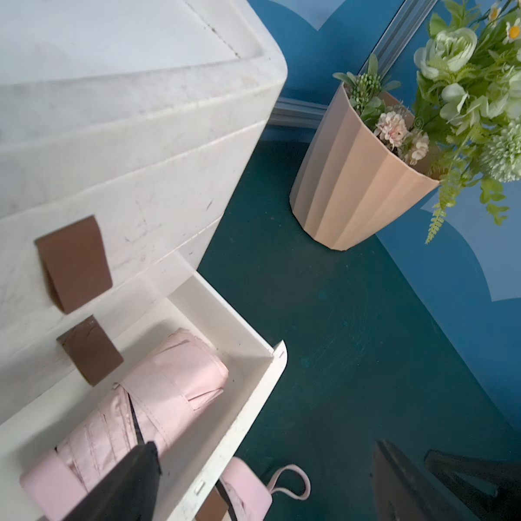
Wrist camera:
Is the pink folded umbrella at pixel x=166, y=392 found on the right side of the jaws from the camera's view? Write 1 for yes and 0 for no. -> 0
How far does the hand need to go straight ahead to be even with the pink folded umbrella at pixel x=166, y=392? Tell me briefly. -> 10.0 cm forward.
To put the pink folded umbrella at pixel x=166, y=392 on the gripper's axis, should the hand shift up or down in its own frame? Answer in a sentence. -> Shift down.
